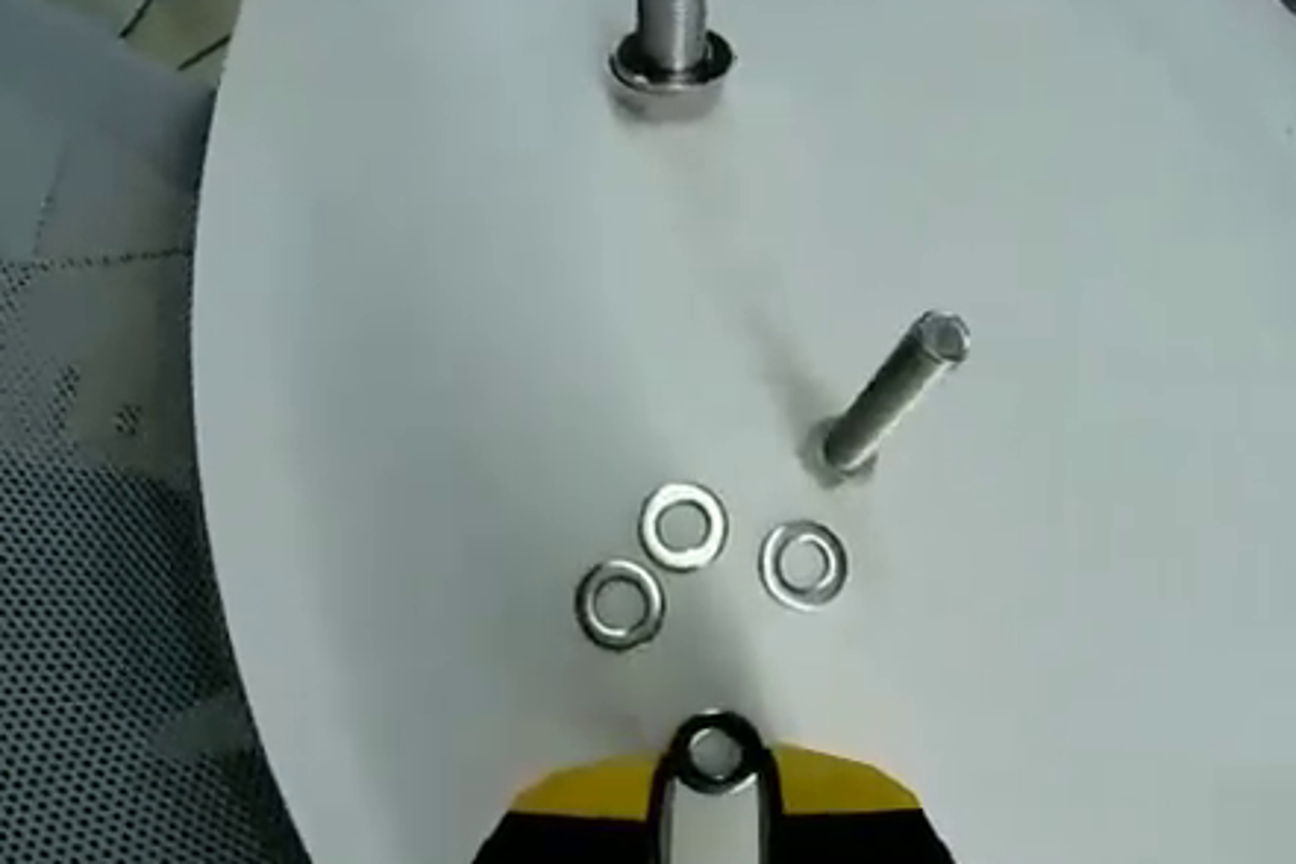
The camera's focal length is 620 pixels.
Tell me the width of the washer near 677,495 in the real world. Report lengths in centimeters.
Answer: 2.0 cm
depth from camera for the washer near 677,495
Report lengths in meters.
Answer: 0.140 m
